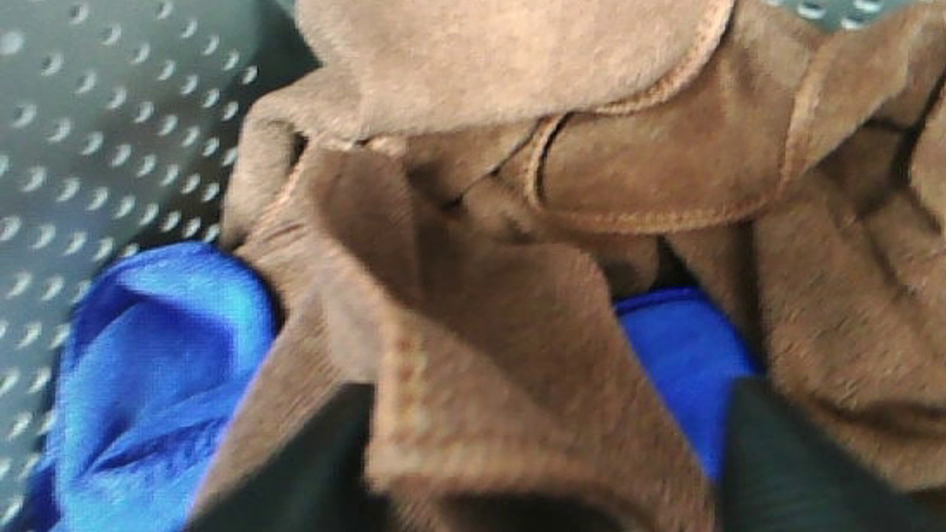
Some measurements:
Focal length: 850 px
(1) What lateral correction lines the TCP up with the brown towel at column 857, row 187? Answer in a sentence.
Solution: The left/right displacement of the brown towel at column 857, row 187 relative to the tool tip is 2.9 inches right.
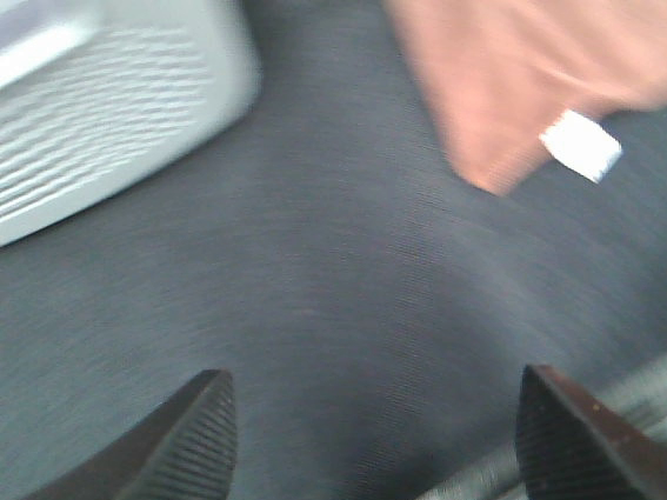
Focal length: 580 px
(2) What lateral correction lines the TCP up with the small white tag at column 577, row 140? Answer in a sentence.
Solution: The left/right displacement of the small white tag at column 577, row 140 relative to the tool tip is 4.8 inches right.
